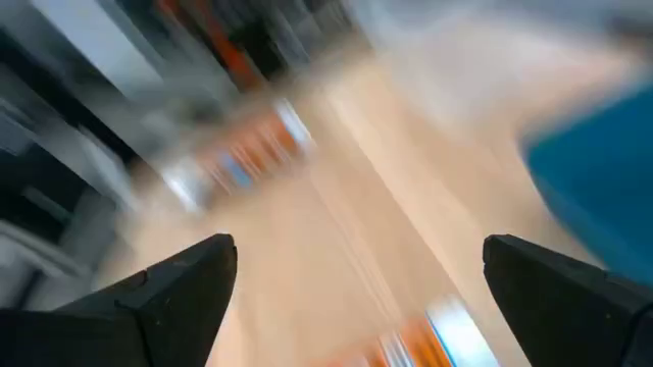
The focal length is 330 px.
How far does the spot at (459, 333) lie from the point of view of this shot? Give it in millimetres. Return JSON.
Answer: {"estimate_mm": 233}
Guess how far the spot at (601, 155) is from the lens. Give it in millimetres. Return JSON.
Answer: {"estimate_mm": 253}
Please report the distance between the lens and the spot at (161, 191). Give it in millimetres. Return JSON.
Answer: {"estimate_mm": 587}
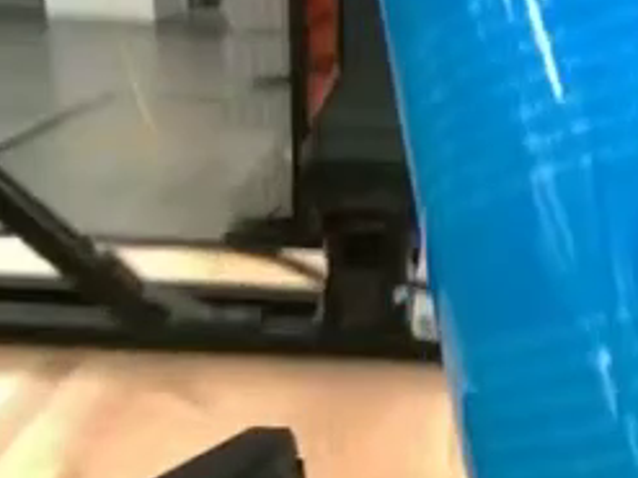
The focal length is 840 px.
How far does the spot at (461, 55) lie from the point of view of this shot? Give it in millimetres. Return JSON.
Answer: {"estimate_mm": 74}
Guess how far the spot at (259, 332) is from the lens. Give it in millimetres. Return JSON.
Answer: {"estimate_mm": 556}
Please report the distance between the lens and the spot at (455, 153). Give it in millimetres. Return JSON.
Answer: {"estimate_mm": 74}
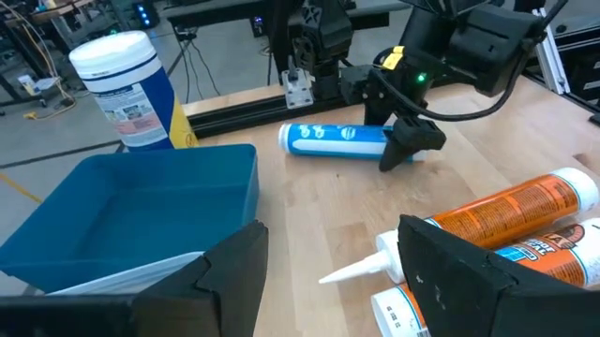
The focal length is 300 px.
How far does the spot at (169, 139) lie from the point of view of this shot? Give it in millimetres. Return JSON.
Answer: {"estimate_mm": 478}
Guess how far the spot at (103, 90) is from the lens. Give it in millimetres. Return JSON.
Answer: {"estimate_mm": 409}
Please report the distance between the lens and the spot at (478, 108). Give it in millimetres. Return JSON.
Answer: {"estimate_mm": 501}
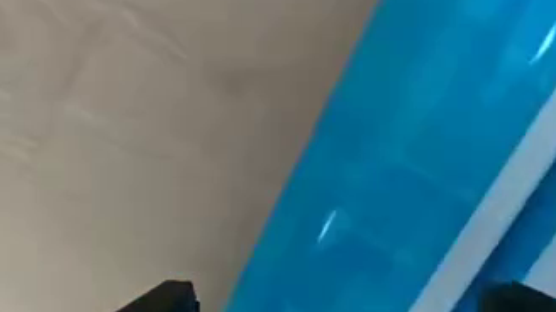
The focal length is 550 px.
How far does the spot at (66, 128) lie from the point of view of this shot? Give it in millimetres. Return JSON.
Answer: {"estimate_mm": 152}
Guess how far the spot at (95, 304) is from the lens. Give it in millimetres. Return JSON.
Answer: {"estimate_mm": 171}
Please report the distance between the lens and the spot at (229, 222). Give it in millimetres. Return JSON.
Answer: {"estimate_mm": 161}
